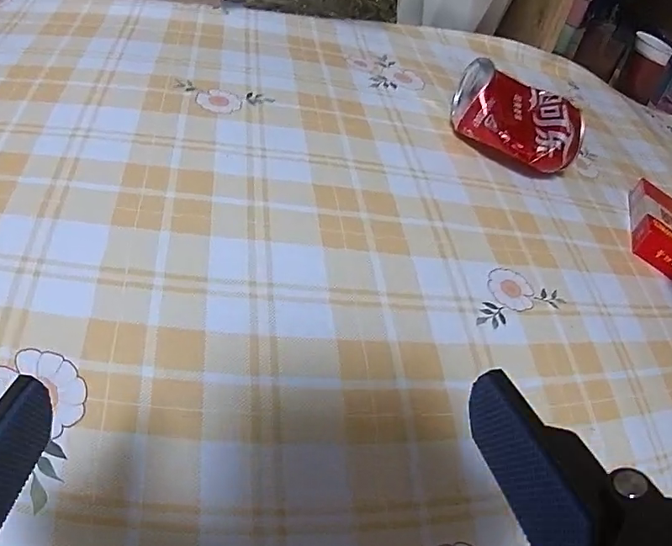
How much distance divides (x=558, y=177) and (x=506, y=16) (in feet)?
1.072

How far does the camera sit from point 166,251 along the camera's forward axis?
0.231 m

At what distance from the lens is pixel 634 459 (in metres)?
0.227

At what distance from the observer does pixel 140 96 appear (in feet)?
1.009

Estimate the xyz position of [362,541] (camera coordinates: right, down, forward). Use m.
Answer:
(0.013, 0.098, 0.172)

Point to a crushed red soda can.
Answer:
[517,119]

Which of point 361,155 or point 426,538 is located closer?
point 426,538

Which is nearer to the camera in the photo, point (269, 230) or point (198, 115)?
point (269, 230)

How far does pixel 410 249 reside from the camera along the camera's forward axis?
0.919 feet

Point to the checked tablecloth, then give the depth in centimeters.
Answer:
[177, 241], 23.7 centimeters

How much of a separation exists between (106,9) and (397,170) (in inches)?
11.75

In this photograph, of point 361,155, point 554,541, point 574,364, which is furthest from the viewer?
point 361,155

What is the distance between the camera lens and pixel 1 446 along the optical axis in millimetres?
77

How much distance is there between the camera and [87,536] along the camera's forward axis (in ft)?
0.467

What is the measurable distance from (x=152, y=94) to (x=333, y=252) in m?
0.168

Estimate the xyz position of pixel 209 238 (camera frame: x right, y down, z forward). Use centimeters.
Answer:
(-6.1, -1.6, 24.4)

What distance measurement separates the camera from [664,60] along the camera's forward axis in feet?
2.024

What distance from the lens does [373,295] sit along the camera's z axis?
0.824ft

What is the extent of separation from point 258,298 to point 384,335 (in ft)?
0.197
